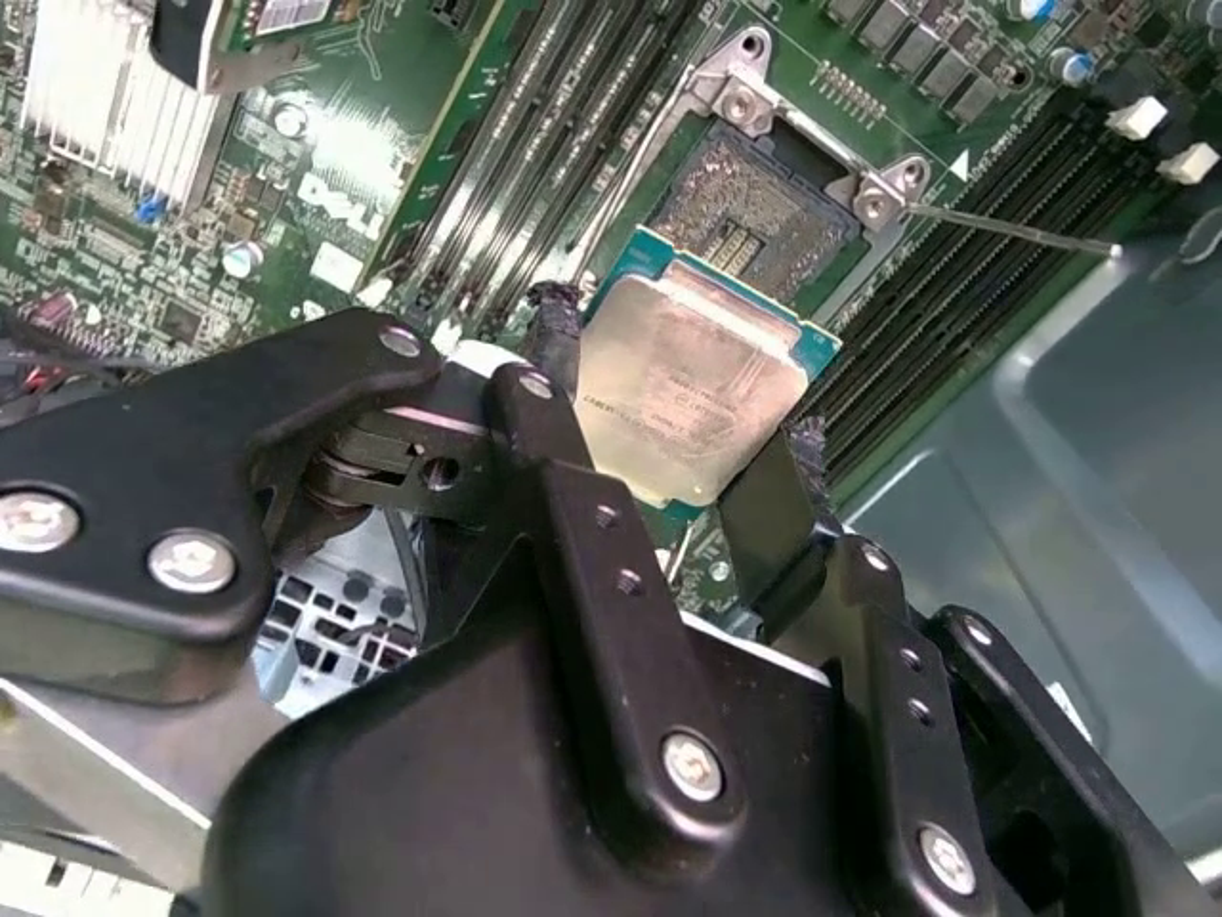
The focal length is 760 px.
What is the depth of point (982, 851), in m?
0.071
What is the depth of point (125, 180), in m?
0.214
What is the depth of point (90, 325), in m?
0.242
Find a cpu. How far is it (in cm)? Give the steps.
Pixel: (692, 392)
Opposite edges: (585, 327), (766, 436)
Size in pixels = √((766 − 585)² + (436 − 327)²) = 211 px
Actual size ≈ 4.2 cm
Depth = focal length × actual size / size in pixels = 760 × 4.2 / 211 = 15.1 cm
